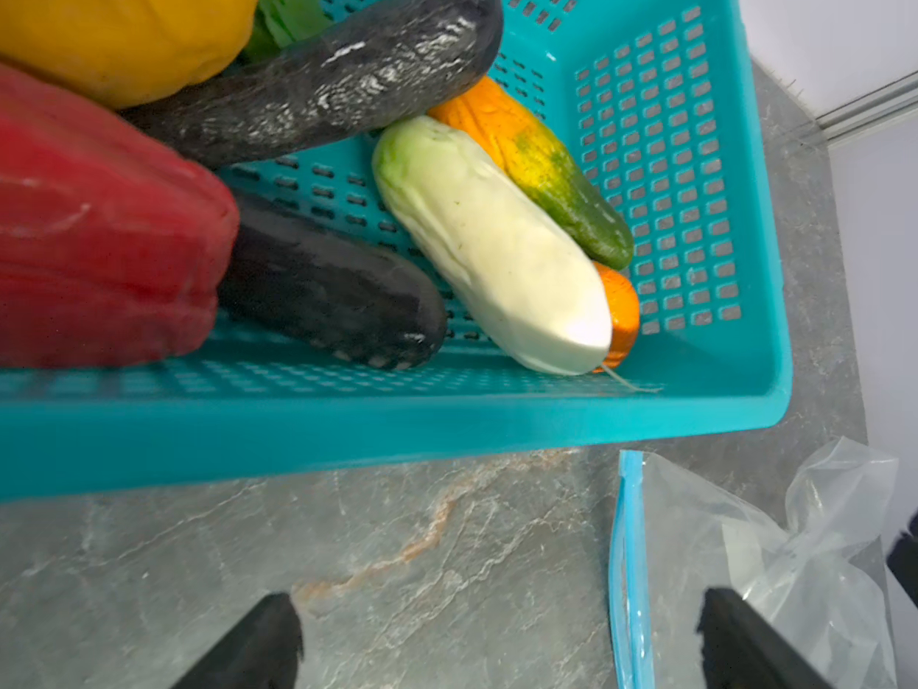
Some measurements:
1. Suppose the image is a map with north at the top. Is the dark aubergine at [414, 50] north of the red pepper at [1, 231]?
Yes.
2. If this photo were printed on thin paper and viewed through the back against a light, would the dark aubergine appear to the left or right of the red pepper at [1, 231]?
Left.
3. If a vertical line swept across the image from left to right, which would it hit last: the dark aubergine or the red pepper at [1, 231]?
The dark aubergine.
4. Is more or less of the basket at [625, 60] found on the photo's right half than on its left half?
More.
